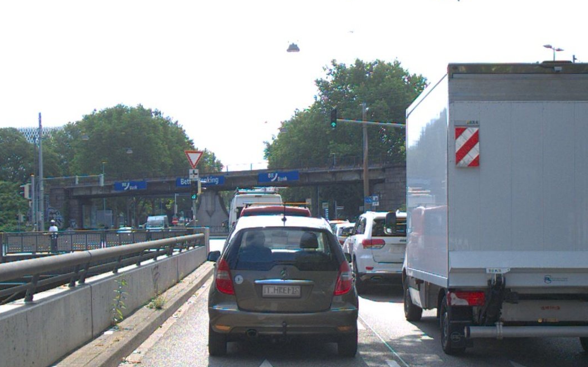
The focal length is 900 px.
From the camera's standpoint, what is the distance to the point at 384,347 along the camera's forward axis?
1115 centimetres

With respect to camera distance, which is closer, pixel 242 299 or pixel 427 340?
pixel 242 299

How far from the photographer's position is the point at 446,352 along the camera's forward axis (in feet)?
33.6

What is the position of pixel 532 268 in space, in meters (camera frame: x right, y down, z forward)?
(2.57, 0.87, 9.69)

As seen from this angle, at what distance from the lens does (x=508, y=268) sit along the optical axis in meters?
9.65

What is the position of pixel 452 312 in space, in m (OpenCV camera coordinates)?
(1.86, 1.45, 10.55)

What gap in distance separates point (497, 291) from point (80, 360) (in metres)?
4.43

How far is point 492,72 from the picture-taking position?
388 inches

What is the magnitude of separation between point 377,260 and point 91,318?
9.70 metres

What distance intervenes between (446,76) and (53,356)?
196 inches

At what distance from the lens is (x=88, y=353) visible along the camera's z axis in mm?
9457

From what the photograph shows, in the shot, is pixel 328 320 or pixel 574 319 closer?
pixel 328 320

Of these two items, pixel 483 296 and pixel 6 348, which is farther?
pixel 483 296

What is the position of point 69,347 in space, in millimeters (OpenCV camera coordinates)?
(-2371, 1651, 9476)

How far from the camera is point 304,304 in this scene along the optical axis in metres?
10.1

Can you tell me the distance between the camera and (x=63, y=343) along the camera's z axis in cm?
915

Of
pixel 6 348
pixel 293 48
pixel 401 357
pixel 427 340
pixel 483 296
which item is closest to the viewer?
pixel 6 348

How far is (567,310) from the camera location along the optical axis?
10.1 meters

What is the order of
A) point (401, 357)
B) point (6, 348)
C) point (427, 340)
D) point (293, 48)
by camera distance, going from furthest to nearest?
point (293, 48) → point (427, 340) → point (401, 357) → point (6, 348)

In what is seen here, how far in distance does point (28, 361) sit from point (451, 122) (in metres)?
4.96

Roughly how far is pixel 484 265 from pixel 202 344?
3.62 metres

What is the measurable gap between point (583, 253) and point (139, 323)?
5928 mm

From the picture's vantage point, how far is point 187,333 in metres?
12.5
